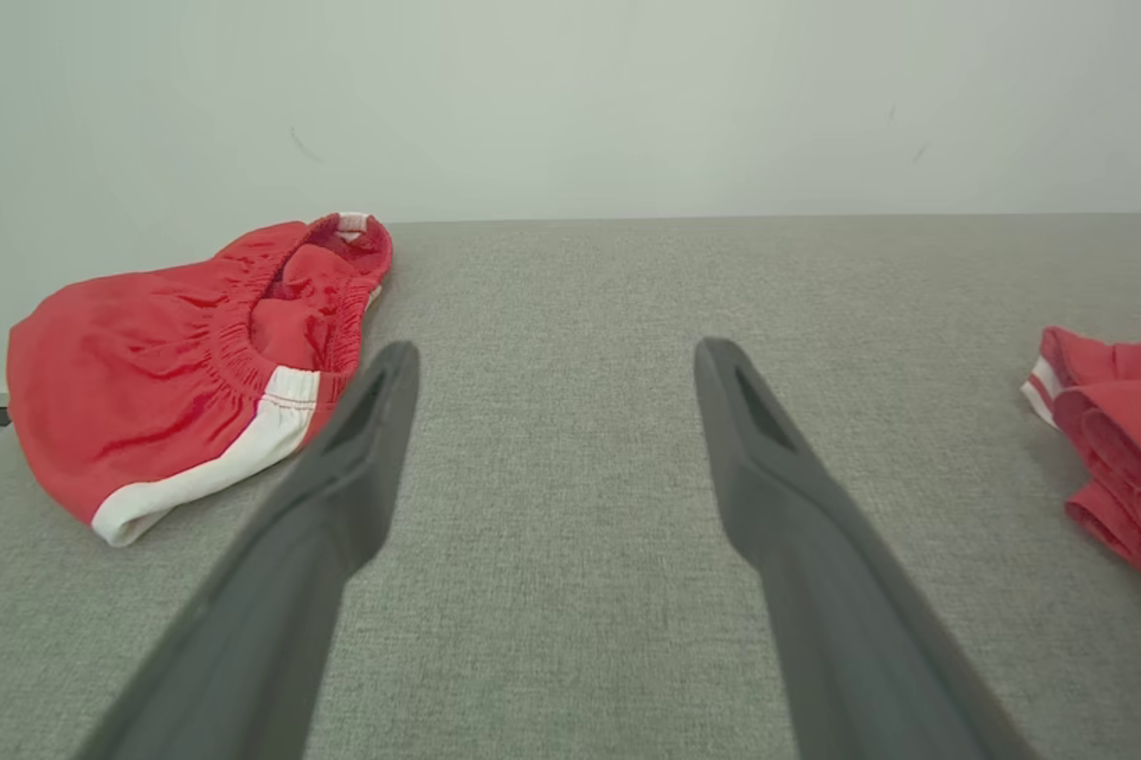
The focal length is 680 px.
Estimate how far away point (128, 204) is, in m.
0.696
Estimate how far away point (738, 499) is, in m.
0.089
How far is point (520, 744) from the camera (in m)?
0.190
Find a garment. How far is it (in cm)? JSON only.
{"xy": [179, 366], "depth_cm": 31.6}
